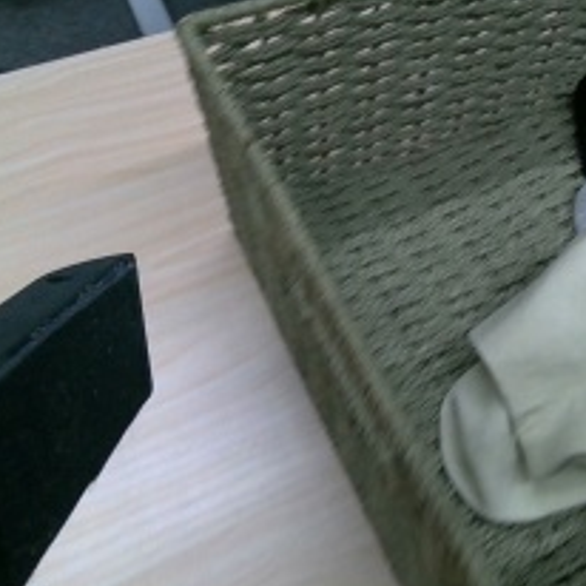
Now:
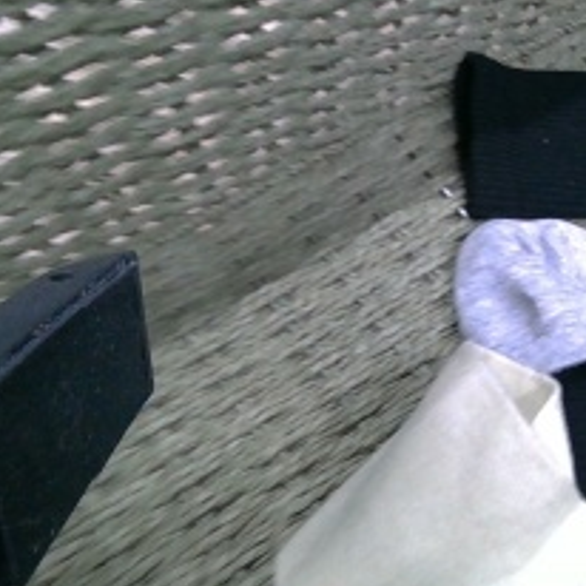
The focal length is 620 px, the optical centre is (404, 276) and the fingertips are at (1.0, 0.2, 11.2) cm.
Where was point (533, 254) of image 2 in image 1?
out of view
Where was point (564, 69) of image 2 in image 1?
out of view
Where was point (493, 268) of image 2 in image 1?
out of view
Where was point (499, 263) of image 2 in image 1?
out of view
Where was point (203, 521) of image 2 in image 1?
[412, 326]
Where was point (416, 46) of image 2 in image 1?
[556, 63]
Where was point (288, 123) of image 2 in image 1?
[473, 103]
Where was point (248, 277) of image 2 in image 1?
[437, 197]
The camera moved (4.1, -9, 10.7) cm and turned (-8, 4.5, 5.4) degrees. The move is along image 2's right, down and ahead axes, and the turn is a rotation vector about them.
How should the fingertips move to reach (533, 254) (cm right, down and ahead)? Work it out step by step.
In image 1: out of view, so can't triangulate
Estimated depth: about 21.2 cm
Right of the camera = (x - centre x) * depth / focal length = (533 - 404) * 21.2 / 620 = 4.4 cm
Down from the camera = (y - centre y) * depth / focal length = (254 - 276) * 21.2 / 620 = -0.8 cm
From the fingertips = (right, down, depth) - fingertips = (4.4, -0.8, 21.2) - (1.0, 0.2, 11.2) = (3.4, -1.0, 10.0) cm
If I closed now, would that point be between the fingertips? no
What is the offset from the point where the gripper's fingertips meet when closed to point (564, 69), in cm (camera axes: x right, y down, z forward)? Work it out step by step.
In image 1: out of view, so can't triangulate
Estimated depth: about 26.8 cm
Right of the camera = (x - centre x) * depth / focal length = (564 - 404) * 26.8 / 620 = 6.9 cm
Down from the camera = (y - centre y) * depth / focal length = (69 - 276) * 26.8 / 620 = -8.9 cm
From the fingertips = (right, down, depth) - fingertips = (6.9, -8.9, 26.8) - (1.0, 0.2, 11.2) = (5.9, -9.1, 15.6) cm
If I closed now, would that point be between the fingertips? no
